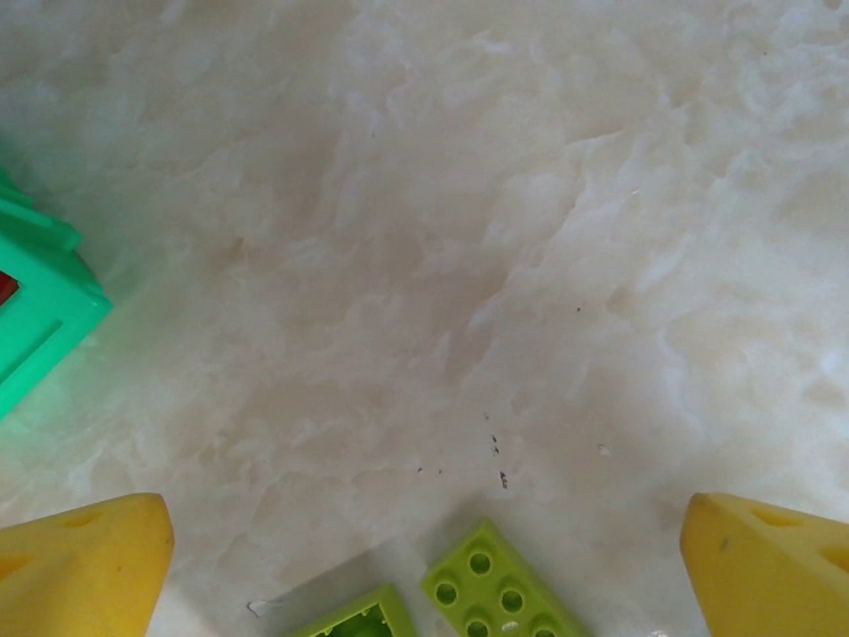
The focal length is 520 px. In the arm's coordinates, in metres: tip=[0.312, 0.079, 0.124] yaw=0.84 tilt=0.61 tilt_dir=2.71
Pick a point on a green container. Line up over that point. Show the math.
Green container: pixel (55, 301)
Where the gripper would land: (485, 451)
Offset right in the picture ≈ -0.162 m
Offset up in the picture ≈ 0.058 m
Picture right, in the arm's axes = (cos(yaw), sin(yaw)) = (cos(0.84), sin(0.84)) = (0.667, 0.745)
Picture up, in the arm's axes = (-sin(yaw), cos(yaw)) = (-0.745, 0.667)
Move = offset right * picture right + offset up * picture up = -0.162 * (0.667, 0.745) + 0.058 * (-0.745, 0.667) = (-0.151, -0.082) m
New position = tip + move = (0.312, 0.079) + (-0.151, -0.082) = (0.161, -0.003) m
Distance to move = sqrt((-0.151)^2 + (-0.082)^2) = 0.172 m
Lined up already (within 0.02 m)? 0.172 >= 0.02, so no
